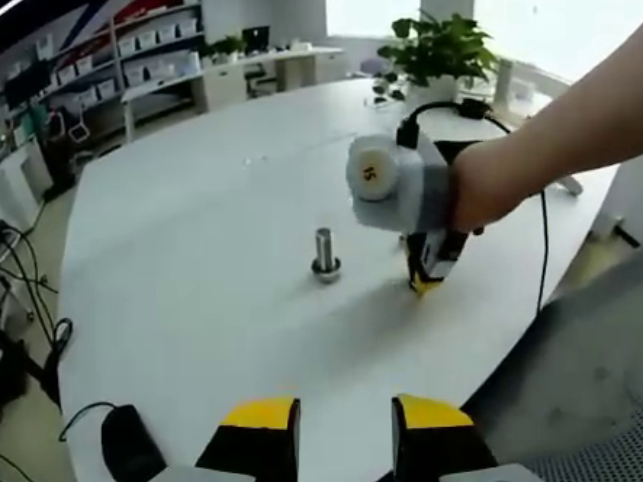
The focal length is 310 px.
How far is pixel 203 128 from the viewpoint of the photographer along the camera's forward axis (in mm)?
915

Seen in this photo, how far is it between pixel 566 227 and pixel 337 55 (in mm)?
3323

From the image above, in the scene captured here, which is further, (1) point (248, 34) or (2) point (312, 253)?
(1) point (248, 34)

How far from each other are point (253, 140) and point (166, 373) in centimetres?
63.3

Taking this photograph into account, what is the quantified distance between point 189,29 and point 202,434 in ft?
19.499

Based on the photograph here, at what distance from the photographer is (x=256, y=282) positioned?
0.386 metres

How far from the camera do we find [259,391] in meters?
0.273

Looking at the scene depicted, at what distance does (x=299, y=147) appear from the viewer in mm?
703

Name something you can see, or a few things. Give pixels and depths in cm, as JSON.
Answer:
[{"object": "plant", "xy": [439, 48], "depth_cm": 81.7}, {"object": "stud", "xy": [325, 253], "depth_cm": 35.5}, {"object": "black mouse", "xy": [132, 446], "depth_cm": 20.7}]

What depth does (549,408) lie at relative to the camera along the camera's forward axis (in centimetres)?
21.8

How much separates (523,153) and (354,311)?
0.243 m

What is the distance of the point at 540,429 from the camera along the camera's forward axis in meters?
0.204

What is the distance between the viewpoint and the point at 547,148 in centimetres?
15.7

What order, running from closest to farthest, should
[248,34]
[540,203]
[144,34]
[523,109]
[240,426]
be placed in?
[240,426], [540,203], [523,109], [248,34], [144,34]

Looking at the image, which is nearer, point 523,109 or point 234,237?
point 234,237

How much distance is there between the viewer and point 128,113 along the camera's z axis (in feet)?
8.602

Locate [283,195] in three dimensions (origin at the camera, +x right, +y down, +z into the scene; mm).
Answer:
(-67, -81, 540)

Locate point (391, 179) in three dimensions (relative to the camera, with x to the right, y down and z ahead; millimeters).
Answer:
(46, -42, 200)
